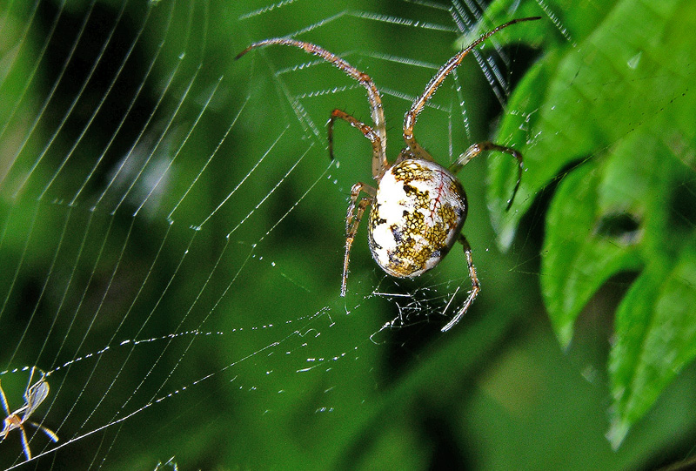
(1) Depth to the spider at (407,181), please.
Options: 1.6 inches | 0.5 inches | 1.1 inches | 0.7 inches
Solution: 1.6 inches
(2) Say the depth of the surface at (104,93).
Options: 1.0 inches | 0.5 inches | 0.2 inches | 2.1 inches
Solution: 2.1 inches
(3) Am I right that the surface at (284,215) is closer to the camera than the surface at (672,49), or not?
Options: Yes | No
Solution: No
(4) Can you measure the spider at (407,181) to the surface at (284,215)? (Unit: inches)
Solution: 0.6 inches
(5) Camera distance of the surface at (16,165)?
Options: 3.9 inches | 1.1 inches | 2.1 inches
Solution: 2.1 inches
